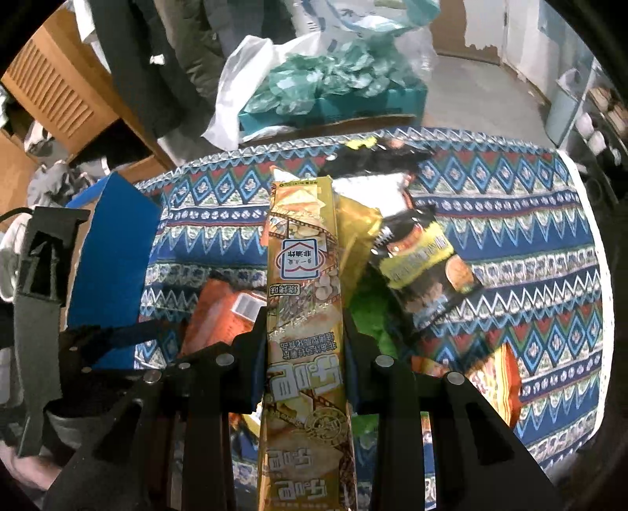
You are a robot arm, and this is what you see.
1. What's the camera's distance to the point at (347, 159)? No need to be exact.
It's 20cm away.
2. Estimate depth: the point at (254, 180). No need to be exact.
Estimated at 30cm.
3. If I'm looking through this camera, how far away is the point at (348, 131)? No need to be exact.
The depth is 40cm.
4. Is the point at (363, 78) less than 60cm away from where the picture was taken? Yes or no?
yes
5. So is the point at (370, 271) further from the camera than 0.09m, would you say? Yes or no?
yes
